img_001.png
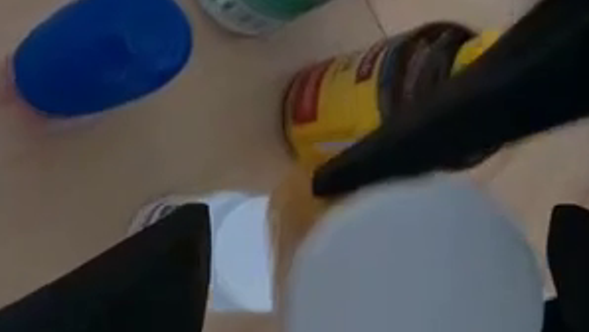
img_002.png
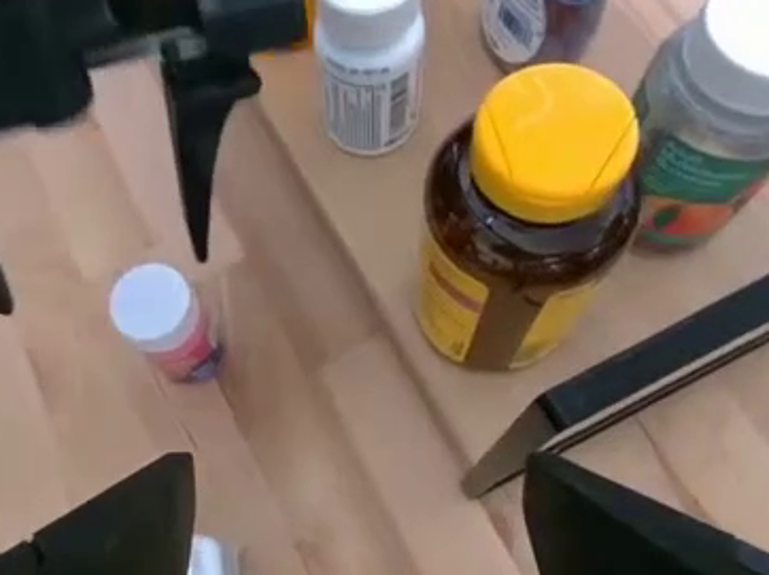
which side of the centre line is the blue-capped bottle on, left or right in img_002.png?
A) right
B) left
A
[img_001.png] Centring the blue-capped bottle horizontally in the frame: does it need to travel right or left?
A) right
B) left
A
